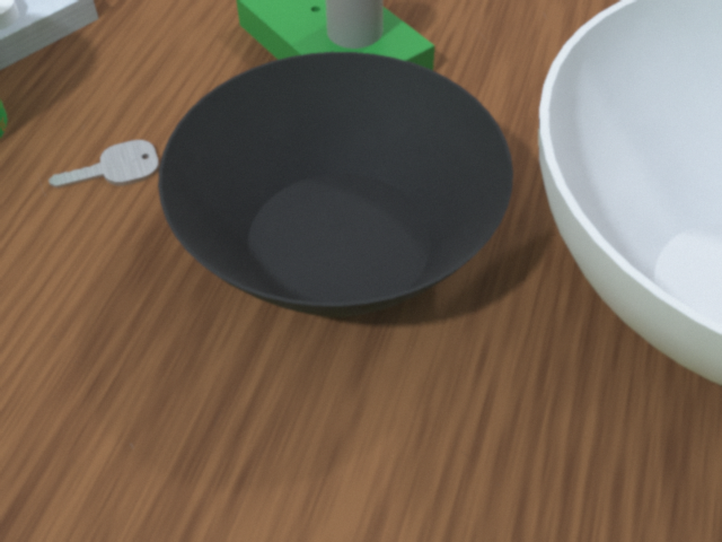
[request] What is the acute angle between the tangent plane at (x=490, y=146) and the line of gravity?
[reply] 26°
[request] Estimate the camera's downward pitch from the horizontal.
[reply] 52°
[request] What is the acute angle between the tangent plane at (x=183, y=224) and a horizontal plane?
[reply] 62°
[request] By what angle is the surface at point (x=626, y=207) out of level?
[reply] 44°
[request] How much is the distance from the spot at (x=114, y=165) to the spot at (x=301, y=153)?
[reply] 9.8 centimetres
